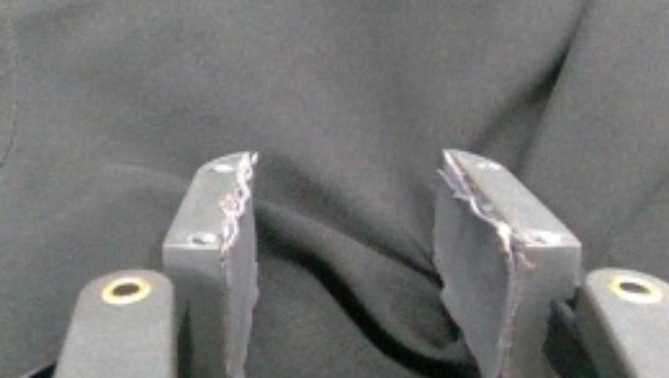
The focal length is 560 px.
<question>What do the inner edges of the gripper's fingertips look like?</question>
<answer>They look rough and frayed, with ragged, pale bits along the edges.</answer>
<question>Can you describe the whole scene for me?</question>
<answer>Two grey gripper fingers reach in from the bottom of the view, held apart with a gap between them. Behind them, dark, creased cloth fills the rest of the picture.</answer>
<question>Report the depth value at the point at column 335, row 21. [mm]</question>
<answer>175</answer>
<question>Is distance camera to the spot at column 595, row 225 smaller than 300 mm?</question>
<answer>yep</answer>
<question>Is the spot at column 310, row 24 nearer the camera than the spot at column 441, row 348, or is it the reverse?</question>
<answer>spot at column 441, row 348</answer>
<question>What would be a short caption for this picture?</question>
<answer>Open gripper over dark fabric</answer>
